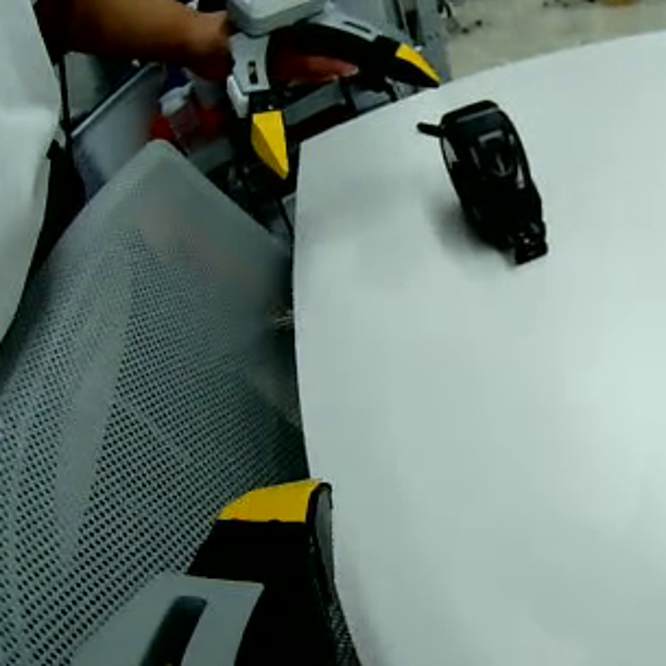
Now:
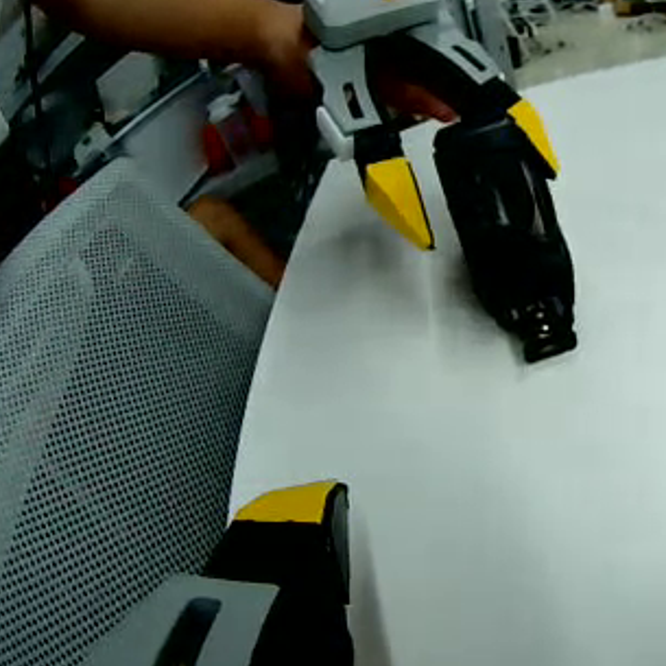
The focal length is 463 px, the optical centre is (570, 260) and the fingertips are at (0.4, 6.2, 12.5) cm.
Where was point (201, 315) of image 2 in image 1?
[240, 278]
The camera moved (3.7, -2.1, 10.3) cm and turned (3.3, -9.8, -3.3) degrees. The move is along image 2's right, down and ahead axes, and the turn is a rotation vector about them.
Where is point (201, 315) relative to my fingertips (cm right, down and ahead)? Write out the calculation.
Match in image 1: (240, 278)
Lens distortion: too large to triangulate
Depth ~ 22.8 cm
Right of the camera ~ -23.9 cm
Down from the camera ~ 3.5 cm
Offset = (right, down, depth) - fingertips = (-23.9, 3.5, 22.8) - (0.4, 6.2, 12.5) = (-24.3, -2.7, 10.3) cm
Between the fingers? no
